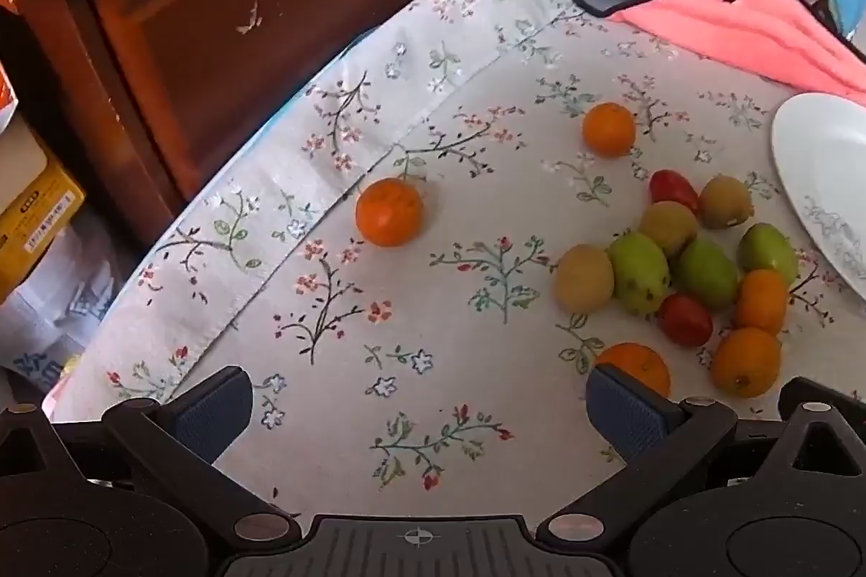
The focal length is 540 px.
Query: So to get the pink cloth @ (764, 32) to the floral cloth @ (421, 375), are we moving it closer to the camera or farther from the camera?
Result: Closer.
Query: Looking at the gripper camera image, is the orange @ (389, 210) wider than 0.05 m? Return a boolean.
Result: False
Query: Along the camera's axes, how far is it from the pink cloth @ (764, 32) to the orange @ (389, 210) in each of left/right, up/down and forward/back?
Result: 0.274 m to the left, 0.145 m down and 0.090 m back.
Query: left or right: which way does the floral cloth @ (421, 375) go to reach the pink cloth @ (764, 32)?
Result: Right.
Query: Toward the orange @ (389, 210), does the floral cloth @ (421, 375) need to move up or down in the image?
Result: Up.
